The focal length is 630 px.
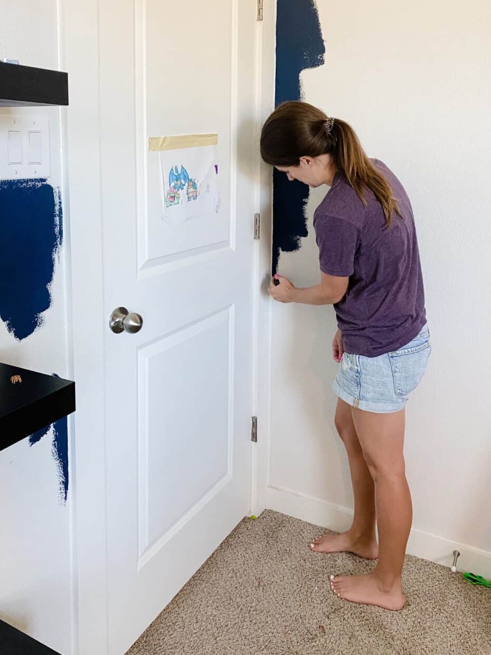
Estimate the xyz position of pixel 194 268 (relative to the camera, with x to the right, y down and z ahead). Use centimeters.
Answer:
(-15, -17, 180)

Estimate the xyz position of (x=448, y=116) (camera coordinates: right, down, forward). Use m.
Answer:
(0.59, -0.62, 1.85)

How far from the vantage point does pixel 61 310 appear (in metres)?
1.32

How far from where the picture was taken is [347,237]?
1.63m

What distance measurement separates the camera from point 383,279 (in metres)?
1.71

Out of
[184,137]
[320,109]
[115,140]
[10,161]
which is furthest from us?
[320,109]

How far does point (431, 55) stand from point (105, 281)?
1.18 metres

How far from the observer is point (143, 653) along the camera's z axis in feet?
5.61

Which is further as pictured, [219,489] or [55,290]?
[219,489]

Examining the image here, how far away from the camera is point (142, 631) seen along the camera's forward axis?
177 centimetres

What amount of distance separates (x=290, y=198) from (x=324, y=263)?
1.75 ft

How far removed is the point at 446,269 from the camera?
1.94 meters

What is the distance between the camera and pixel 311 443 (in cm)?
229

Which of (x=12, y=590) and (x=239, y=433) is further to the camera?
(x=239, y=433)

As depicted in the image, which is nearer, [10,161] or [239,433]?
[10,161]

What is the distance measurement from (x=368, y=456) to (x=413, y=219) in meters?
0.72

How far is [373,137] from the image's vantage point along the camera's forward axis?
197cm

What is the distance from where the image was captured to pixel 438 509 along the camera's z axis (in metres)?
2.10

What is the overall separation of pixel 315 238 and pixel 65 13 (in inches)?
43.0

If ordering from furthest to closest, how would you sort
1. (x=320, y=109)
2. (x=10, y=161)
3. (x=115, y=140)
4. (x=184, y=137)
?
(x=320, y=109)
(x=184, y=137)
(x=115, y=140)
(x=10, y=161)

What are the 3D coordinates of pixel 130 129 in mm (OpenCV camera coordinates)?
(-270, -464, 1470)

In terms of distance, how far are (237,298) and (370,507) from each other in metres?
0.83

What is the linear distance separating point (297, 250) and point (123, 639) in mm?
1313
